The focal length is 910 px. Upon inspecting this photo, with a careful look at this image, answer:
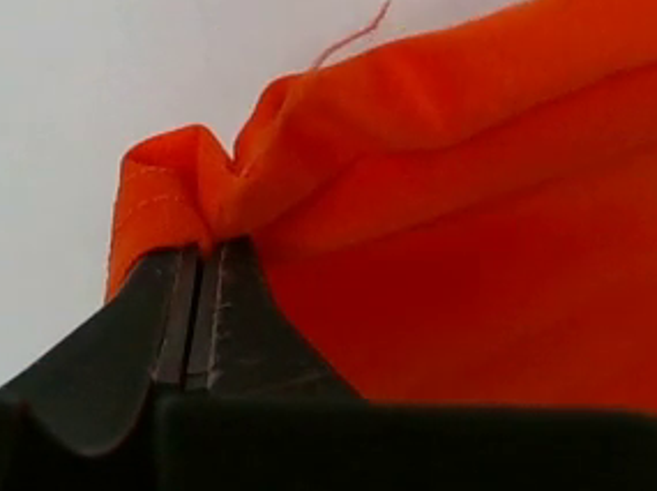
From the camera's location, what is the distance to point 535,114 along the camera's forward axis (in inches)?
7.08

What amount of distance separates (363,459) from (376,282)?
0.514 feet

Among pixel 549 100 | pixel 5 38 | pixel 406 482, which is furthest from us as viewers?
pixel 5 38

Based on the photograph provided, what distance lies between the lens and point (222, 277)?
0.12 meters

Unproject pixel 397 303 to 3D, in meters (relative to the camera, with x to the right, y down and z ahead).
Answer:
(0.014, 0.012, 0.193)

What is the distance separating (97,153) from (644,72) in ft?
0.51

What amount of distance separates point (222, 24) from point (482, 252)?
3.87 inches

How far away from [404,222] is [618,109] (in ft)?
0.15

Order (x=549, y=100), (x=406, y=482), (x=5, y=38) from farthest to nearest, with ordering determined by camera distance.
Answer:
(x=5, y=38) > (x=549, y=100) > (x=406, y=482)

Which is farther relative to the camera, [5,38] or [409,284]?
[5,38]

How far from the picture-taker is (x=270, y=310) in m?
0.11

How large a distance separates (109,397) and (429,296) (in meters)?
0.12

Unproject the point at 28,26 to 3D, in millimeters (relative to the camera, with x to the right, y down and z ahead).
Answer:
(-89, -65, 256)

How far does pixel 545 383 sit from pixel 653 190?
0.05 m

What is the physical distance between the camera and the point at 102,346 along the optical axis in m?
0.09

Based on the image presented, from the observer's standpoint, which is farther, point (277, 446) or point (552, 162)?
point (552, 162)

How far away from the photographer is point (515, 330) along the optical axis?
201 millimetres

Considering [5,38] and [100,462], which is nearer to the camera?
[100,462]

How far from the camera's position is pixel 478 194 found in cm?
18.6

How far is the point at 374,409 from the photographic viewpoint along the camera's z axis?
0.04 meters

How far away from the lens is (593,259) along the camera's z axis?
19.6 centimetres

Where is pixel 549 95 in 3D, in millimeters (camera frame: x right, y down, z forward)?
(42, -29, 177)

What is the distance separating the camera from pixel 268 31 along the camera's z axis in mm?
238
